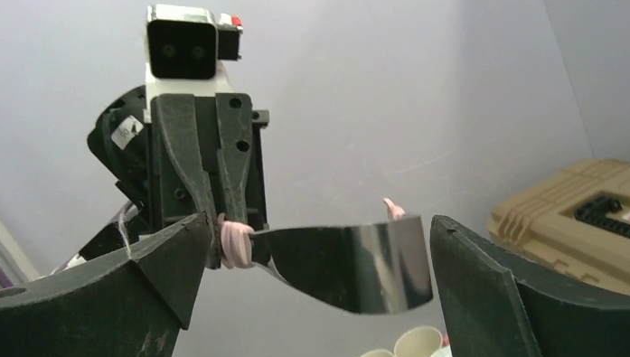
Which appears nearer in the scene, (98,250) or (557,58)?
(98,250)

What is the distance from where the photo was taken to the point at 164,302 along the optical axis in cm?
11.2

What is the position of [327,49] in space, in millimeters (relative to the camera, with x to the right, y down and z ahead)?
(23, -219, 662)

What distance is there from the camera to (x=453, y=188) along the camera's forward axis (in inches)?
28.41

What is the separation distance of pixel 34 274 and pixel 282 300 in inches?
16.88

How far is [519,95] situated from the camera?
69.6cm

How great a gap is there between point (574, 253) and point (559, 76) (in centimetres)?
37.5

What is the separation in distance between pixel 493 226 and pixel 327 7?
0.463 m

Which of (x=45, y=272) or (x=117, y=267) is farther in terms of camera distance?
(x=45, y=272)

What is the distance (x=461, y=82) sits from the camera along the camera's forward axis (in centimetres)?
68.6

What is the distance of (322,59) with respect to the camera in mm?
665

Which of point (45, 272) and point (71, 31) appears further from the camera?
point (45, 272)

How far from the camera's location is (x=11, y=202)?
681mm

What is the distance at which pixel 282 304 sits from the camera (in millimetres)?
744

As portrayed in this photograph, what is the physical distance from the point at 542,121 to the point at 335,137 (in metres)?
0.392

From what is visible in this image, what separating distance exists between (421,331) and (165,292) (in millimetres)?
607

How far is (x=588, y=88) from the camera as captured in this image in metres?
0.665

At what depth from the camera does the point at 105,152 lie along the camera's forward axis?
317mm

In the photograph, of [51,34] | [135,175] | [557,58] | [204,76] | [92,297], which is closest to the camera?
[92,297]

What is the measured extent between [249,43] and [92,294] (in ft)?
2.055

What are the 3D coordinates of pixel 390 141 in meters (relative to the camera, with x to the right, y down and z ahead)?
(0.136, -0.067, 0.698)

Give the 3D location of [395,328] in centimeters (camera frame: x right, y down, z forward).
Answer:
(16.1, 29.8, 76.9)

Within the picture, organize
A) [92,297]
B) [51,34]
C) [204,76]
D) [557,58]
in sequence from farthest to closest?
[557,58], [51,34], [204,76], [92,297]
